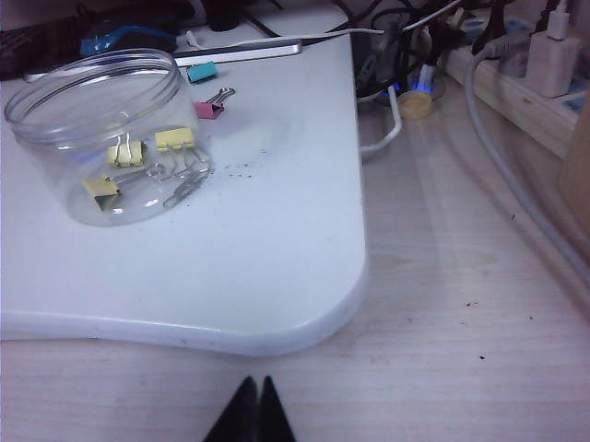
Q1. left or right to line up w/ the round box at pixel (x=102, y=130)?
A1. Left.

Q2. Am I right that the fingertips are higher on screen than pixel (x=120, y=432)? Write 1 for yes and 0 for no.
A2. 1.

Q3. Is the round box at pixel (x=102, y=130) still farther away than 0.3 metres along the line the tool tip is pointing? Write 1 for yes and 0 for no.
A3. 0

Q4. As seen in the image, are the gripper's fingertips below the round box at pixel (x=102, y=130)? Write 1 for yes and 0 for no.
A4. 1.

